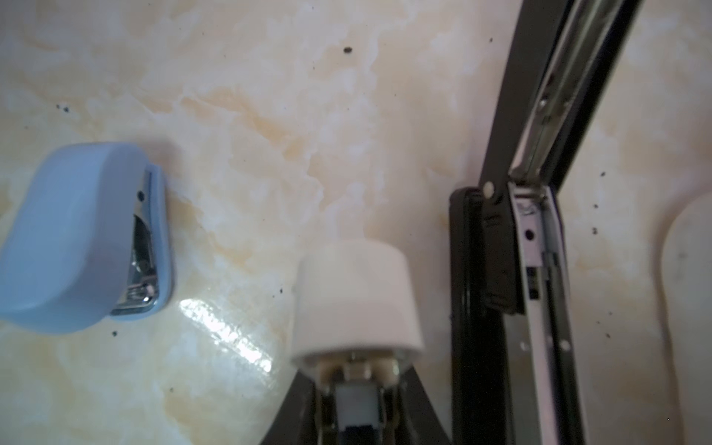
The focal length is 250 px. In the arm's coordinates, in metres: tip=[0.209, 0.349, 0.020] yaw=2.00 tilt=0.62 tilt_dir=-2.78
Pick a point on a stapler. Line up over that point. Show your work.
Stapler: at (85, 254)
Spot straight below the gripper: (350, 354)
Error right in the image ≈ -0.077 m
Error up in the image ≈ 0.039 m
Image right, in the arm's axes = (cos(yaw), sin(yaw)) = (cos(2.00), sin(2.00)) = (-0.416, 0.909)
Image up, in the arm's axes = (-sin(yaw), cos(yaw)) = (-0.909, -0.416)
Move = error right × image right + error up × image up = -0.077 × (-0.416, 0.909) + 0.039 × (-0.909, -0.416) = (-0.003, -0.086) m
Goal = tip + move = (0.209, 0.349) + (-0.003, -0.086) = (0.206, 0.263) m
Length of the move = √((-0.003)² + (-0.086)²) = 0.086 m
Lined up to begin with (within 0.02 m)? 0.086 ≥ 0.02, so no
